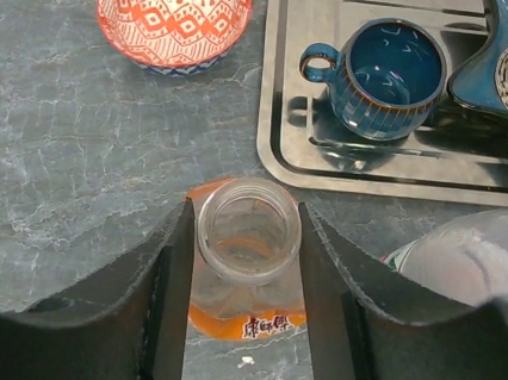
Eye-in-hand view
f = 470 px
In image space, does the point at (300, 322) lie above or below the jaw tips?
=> below
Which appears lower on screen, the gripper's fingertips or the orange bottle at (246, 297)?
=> the orange bottle at (246, 297)
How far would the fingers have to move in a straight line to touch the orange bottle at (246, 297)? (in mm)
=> roughly 34mm
